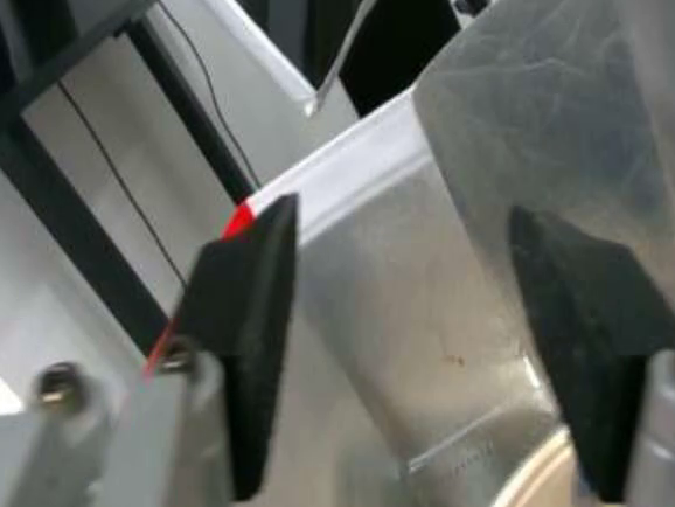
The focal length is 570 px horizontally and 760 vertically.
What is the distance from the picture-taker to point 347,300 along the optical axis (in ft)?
1.029

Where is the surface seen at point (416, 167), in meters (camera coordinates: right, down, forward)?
(0.042, -0.033, 0.294)

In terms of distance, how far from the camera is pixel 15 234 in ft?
2.601

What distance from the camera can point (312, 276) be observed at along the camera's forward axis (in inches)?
12.04

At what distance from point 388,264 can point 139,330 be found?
0.637 m

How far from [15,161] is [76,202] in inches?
3.29

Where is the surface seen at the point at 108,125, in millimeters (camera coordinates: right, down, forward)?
(-408, -171, 1013)

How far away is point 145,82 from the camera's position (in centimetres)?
116.8

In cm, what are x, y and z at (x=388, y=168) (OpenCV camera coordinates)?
(2.7, -3.3, 29.2)

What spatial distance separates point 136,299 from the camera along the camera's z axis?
841 millimetres

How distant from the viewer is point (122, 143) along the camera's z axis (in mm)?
1034

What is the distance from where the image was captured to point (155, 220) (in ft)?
3.427

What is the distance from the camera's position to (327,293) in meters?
0.310

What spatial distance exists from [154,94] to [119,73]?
0.092 metres

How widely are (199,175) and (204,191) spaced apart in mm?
28

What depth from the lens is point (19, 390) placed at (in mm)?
730

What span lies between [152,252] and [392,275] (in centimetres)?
78.1

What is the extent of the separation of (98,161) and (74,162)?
0.172 feet
